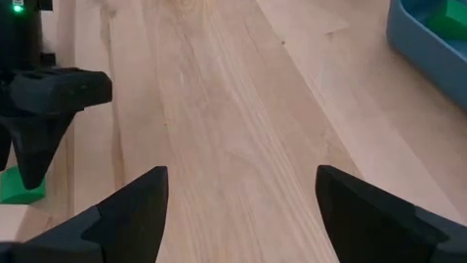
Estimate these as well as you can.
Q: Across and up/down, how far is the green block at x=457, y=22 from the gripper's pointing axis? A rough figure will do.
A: 22 cm to the right, 4 cm up.
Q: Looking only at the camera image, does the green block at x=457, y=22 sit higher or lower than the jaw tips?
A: Higher.
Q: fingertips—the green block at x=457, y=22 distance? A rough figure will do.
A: 30 cm.
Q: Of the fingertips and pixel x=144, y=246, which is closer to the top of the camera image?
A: The fingertips.
